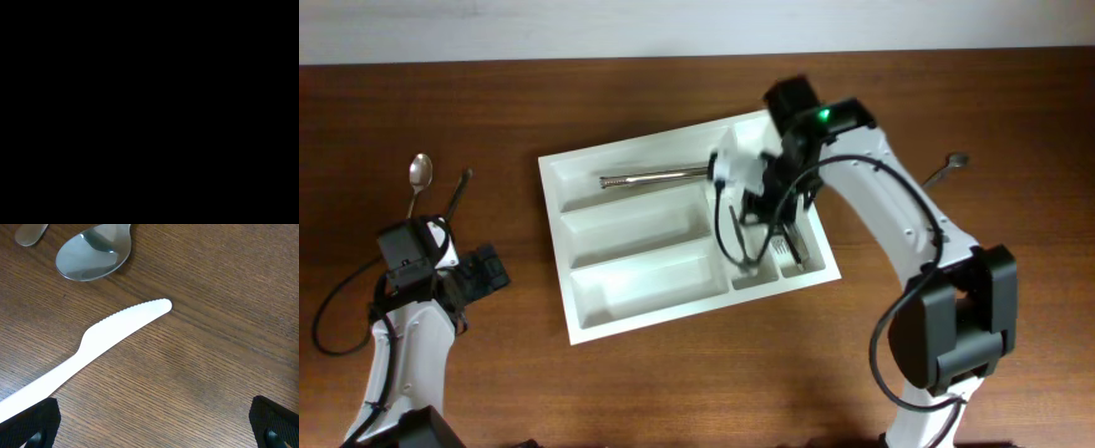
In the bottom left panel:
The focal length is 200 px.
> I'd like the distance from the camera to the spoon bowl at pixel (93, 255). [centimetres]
Approx. 16.3 centimetres
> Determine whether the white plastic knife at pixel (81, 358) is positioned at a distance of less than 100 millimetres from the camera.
No
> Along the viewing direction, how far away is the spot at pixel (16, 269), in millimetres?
Approx. 169 millimetres
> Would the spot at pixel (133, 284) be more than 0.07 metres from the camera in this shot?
Yes
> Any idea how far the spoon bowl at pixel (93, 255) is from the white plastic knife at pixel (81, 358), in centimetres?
Approx. 8.2 centimetres
